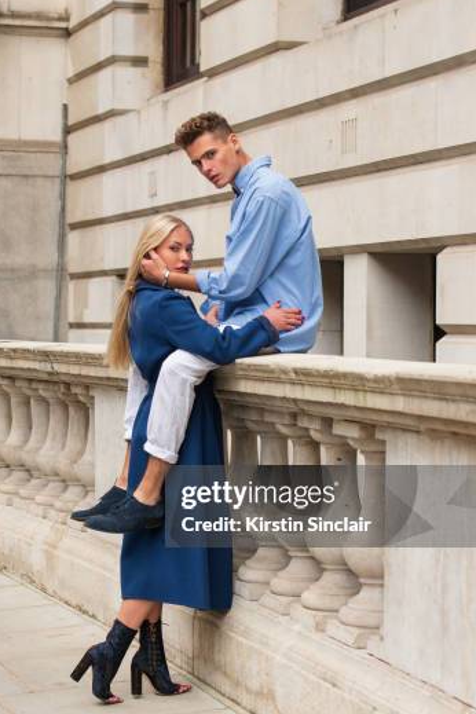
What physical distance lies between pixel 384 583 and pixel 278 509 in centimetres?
86

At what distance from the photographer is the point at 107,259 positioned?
63.6 ft

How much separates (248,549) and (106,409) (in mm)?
1448

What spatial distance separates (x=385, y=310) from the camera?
13.0 metres

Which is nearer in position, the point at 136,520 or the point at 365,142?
the point at 136,520

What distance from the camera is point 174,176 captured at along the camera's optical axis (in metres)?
17.1

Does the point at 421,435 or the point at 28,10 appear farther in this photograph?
the point at 28,10

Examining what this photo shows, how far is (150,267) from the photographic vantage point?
18.2 feet

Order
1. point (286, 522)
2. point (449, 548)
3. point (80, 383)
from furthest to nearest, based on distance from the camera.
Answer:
point (80, 383) > point (286, 522) > point (449, 548)

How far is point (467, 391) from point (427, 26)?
27.5 feet

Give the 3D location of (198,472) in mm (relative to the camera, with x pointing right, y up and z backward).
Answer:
(-133, -391, -5505)

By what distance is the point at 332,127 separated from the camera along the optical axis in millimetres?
13374

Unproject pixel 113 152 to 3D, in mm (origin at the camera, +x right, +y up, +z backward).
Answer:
(-1452, 2390, -18991)

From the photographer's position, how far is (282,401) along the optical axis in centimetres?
518

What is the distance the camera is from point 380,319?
13.0m

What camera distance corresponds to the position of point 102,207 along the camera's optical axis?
19.4m

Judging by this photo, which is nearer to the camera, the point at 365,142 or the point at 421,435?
the point at 421,435

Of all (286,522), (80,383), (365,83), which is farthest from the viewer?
(365,83)

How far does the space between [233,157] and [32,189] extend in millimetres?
15188

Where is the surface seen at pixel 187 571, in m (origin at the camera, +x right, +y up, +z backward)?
(-0.17, -0.72, -5.49)

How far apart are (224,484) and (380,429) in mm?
1133

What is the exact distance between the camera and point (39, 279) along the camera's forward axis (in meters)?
20.8

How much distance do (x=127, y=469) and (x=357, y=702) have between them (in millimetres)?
1602
